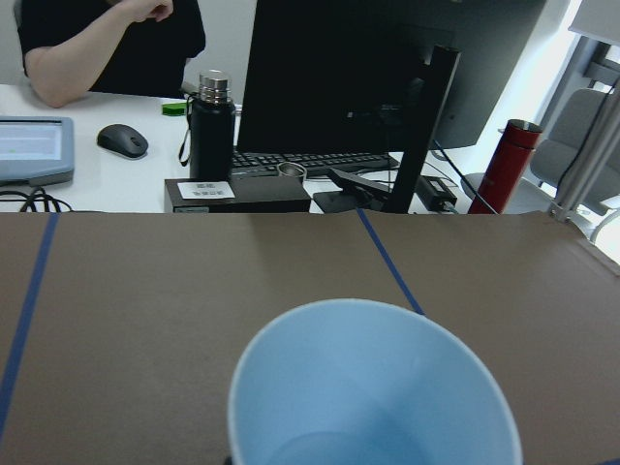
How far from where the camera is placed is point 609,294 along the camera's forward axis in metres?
0.622

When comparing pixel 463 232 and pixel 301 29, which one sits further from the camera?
pixel 463 232

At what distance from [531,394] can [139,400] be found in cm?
37.1

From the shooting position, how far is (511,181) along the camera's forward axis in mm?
818

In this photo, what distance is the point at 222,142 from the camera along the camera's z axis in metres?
0.713

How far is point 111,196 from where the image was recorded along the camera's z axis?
75.4 centimetres

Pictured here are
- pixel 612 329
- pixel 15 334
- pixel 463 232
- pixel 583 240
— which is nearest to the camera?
pixel 15 334

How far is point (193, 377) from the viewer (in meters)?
0.387

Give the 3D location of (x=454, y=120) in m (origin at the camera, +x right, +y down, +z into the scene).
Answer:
(0.268, -0.205, 0.829)

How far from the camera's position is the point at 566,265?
66.1cm

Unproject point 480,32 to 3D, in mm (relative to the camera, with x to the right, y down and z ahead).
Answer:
(274, -321, 721)

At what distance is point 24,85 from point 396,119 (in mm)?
872

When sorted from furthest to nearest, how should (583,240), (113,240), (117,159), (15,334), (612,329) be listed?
1. (117,159)
2. (583,240)
3. (612,329)
4. (113,240)
5. (15,334)

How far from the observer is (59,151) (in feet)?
2.568

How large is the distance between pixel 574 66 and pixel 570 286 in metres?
1.969

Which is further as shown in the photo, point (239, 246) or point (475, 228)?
point (475, 228)

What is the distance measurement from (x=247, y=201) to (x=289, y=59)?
0.214 meters

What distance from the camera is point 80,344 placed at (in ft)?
1.285

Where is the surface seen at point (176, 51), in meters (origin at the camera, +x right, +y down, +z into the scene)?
(-0.371, -0.498, 1.241)

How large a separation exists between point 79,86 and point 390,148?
2.331 ft

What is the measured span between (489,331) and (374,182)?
40.4 cm

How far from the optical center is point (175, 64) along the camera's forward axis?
125.7 cm

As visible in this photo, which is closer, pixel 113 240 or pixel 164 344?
pixel 164 344
